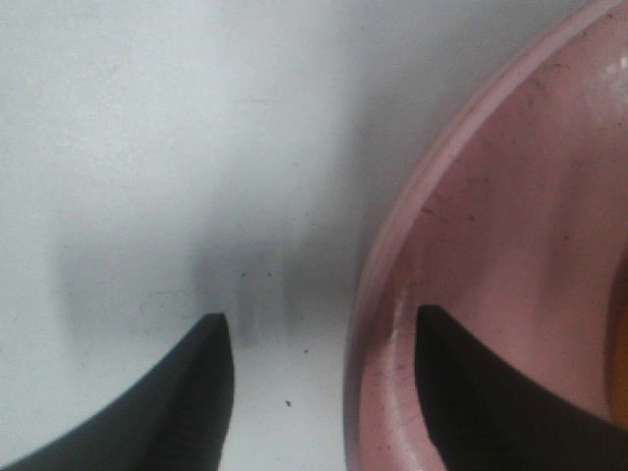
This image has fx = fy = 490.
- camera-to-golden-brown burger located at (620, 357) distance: 14 centimetres.
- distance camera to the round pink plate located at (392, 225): 13 centimetres.
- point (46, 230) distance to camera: 13 centimetres.
